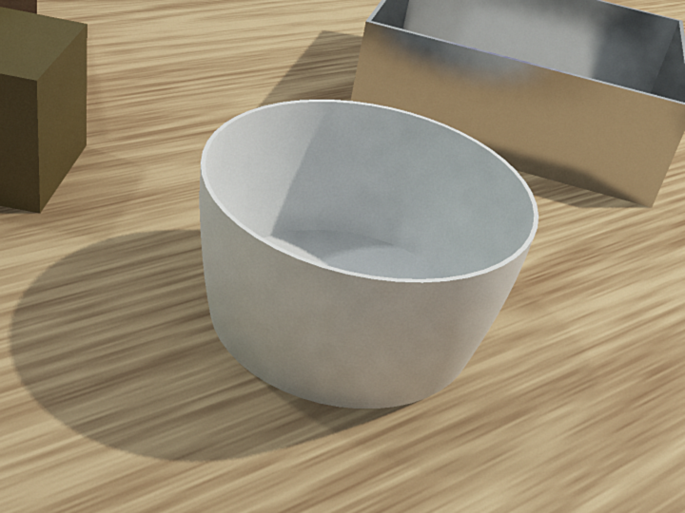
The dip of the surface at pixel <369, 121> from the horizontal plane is 88 deg.
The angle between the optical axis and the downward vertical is 55 deg.
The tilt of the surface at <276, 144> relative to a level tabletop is 85 deg.
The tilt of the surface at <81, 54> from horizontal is 90 deg.
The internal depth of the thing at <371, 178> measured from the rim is 0.047 meters.
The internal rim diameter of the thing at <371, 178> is 0.096 meters.
